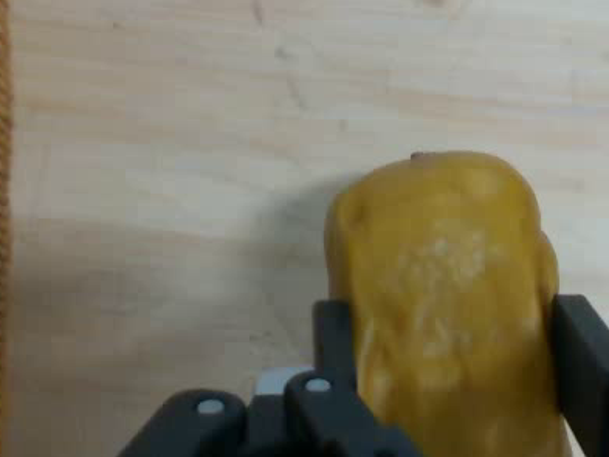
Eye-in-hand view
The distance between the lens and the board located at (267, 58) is 10.6 in.
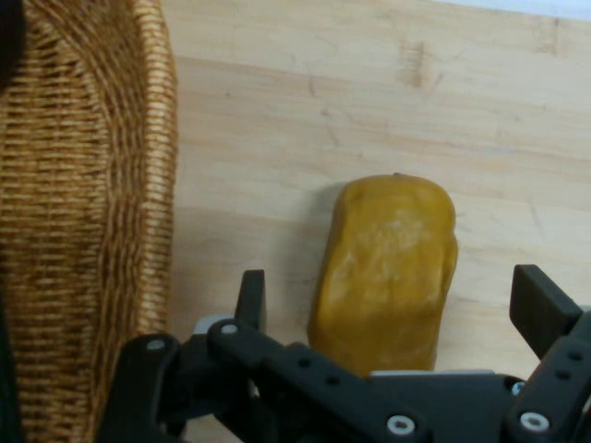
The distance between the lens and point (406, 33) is 10.8 in.
